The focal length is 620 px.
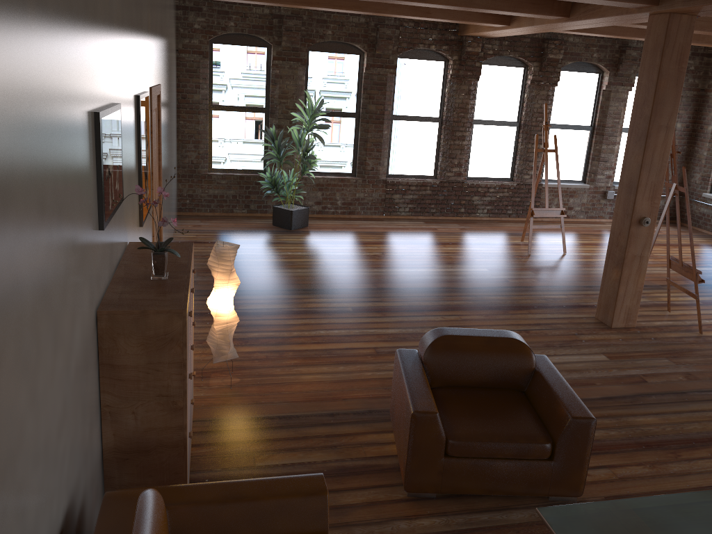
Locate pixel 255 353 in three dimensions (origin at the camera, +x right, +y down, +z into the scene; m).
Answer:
(-0.85, 0.98, 5.24)

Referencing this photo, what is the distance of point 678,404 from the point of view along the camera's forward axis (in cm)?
487

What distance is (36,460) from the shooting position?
6.16 ft

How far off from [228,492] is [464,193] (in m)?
8.77

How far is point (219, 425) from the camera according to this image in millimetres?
4146

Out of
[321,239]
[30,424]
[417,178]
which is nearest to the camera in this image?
[30,424]

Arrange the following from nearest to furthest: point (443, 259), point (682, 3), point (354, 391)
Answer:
point (354, 391)
point (682, 3)
point (443, 259)

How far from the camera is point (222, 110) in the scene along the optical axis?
972 cm

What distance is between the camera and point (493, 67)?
10.6 metres

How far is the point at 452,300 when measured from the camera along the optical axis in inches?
269

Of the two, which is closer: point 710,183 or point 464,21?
point 464,21

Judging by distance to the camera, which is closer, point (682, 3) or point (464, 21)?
point (682, 3)

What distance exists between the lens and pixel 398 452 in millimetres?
3819

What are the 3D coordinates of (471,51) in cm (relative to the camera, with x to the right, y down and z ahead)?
(187, -304, 1001)

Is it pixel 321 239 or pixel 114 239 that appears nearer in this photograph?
pixel 114 239

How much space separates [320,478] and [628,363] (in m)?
3.81

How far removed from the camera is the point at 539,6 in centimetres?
679

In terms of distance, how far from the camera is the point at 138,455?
3069mm

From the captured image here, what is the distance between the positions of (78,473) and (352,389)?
2.52m

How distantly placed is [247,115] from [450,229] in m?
3.77

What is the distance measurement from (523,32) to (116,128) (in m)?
6.88

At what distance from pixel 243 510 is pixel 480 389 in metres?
1.91

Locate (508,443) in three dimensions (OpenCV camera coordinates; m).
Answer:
(0.86, 1.16, 3.49)
